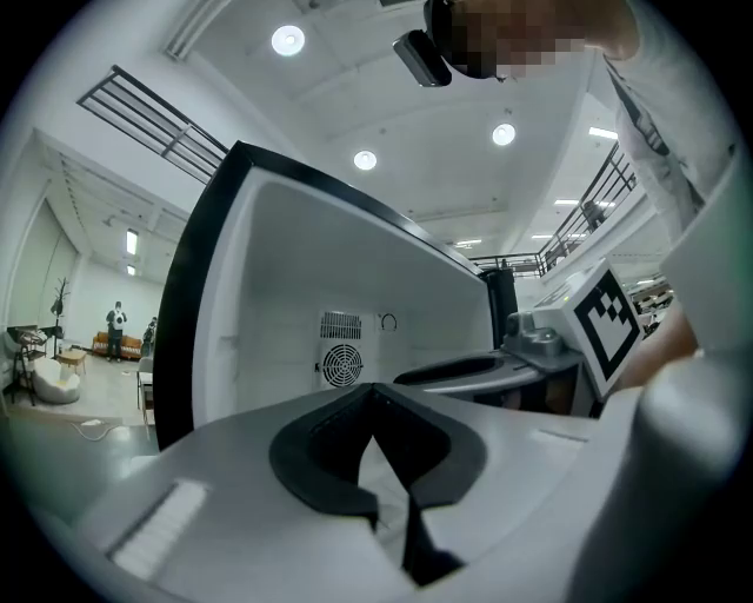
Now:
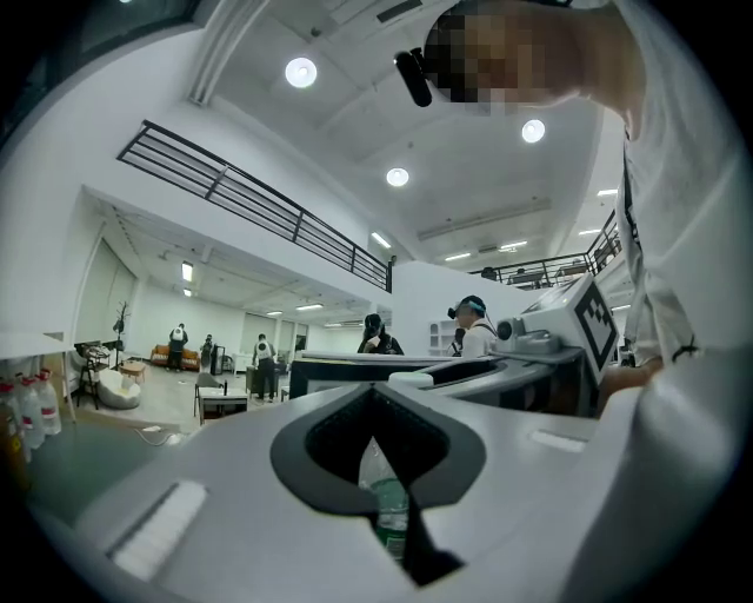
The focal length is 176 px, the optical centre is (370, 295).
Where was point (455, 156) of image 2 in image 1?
[425, 149]
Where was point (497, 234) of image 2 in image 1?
[454, 231]
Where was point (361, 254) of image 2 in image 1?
hidden
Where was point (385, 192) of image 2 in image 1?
[350, 174]
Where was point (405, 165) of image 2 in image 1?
[374, 150]
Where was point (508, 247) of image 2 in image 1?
[464, 244]
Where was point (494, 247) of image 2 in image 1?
[451, 243]
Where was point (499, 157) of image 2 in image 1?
[467, 156]
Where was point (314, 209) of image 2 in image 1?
hidden
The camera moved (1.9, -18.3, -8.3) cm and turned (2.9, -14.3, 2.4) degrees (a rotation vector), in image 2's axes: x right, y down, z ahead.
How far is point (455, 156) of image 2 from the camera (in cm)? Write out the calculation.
Same point in image 1: (425, 149)
Lens distortion: too large to triangulate
Depth by eye ≈ 368.4 cm
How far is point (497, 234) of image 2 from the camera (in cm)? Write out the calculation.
Same point in image 1: (454, 231)
Lens distortion: too large to triangulate
Depth by eye ≈ 612.7 cm
